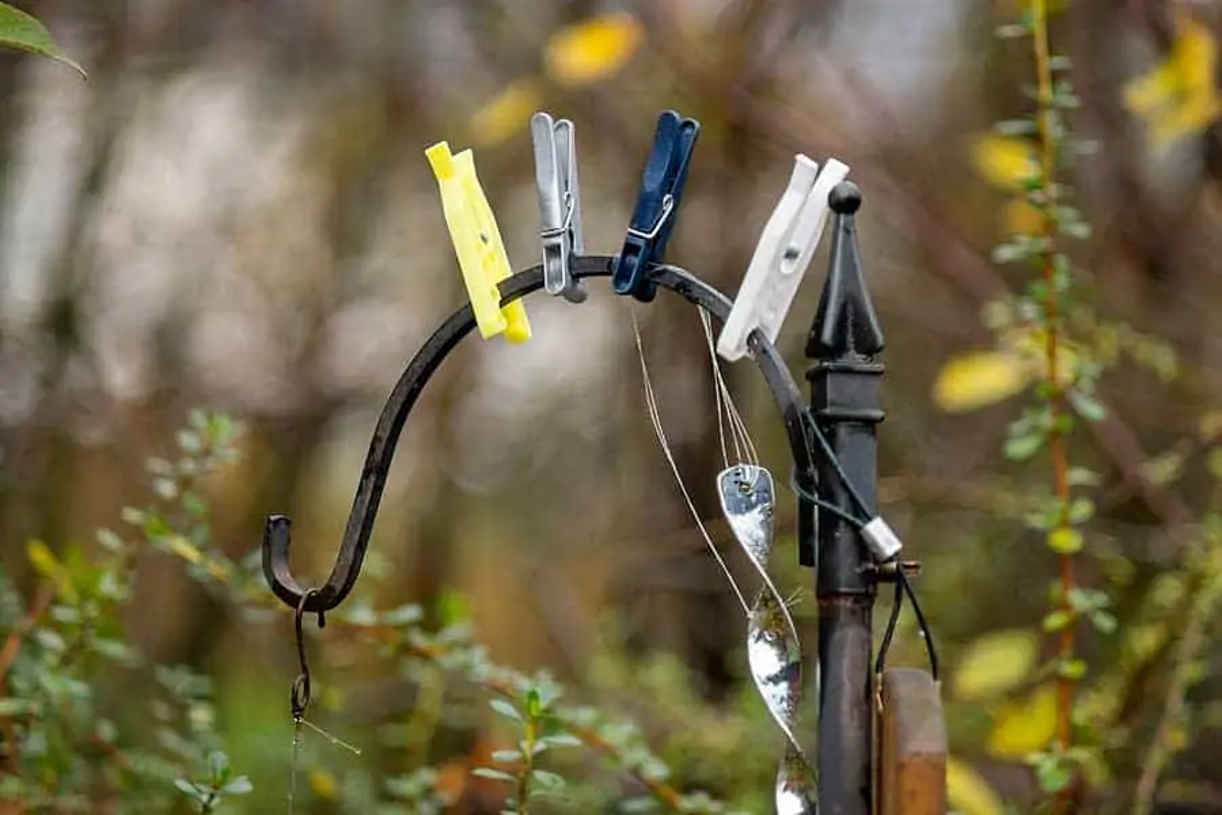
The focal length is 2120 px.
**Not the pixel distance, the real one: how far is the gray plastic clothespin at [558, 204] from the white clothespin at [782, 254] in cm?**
About 9.1 cm

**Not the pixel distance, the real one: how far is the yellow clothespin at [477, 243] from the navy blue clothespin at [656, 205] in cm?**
About 7.2 cm

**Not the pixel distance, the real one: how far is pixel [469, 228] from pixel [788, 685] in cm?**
About 20.2 cm

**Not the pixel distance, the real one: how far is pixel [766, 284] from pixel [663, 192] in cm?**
About 5.3 cm

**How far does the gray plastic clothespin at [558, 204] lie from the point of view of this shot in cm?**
About 76.8 cm

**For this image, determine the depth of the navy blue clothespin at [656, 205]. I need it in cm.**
About 75.2 cm

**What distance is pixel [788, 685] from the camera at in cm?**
About 74.1 cm

